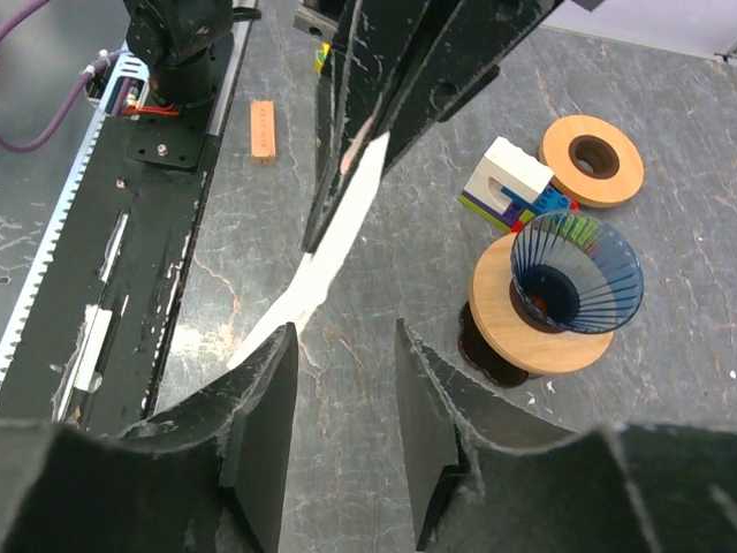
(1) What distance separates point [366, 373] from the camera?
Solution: 447 mm
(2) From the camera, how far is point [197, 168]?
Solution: 499 mm
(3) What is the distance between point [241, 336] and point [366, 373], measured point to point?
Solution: 117 mm
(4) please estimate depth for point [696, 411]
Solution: 490 mm
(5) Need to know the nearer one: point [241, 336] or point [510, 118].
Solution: point [241, 336]
